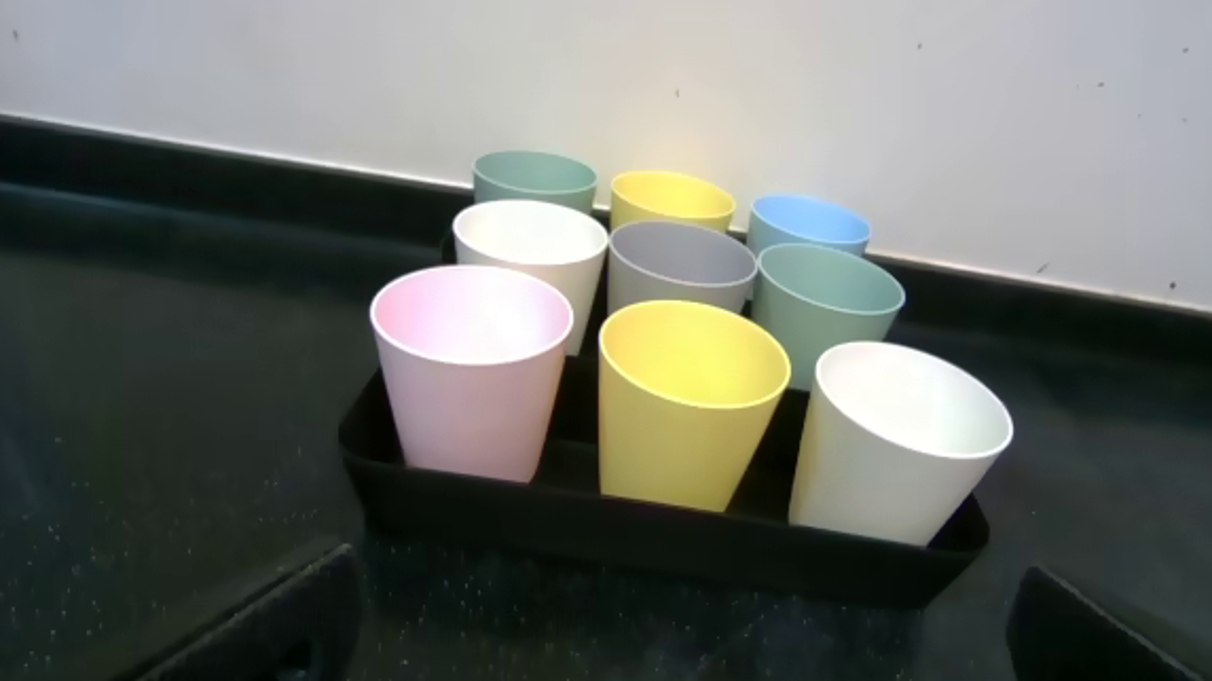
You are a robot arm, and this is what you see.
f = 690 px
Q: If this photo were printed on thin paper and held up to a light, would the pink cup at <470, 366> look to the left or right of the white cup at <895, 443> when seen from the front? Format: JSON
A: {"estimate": "left"}
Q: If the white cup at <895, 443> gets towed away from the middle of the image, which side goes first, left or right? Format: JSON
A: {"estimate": "right"}
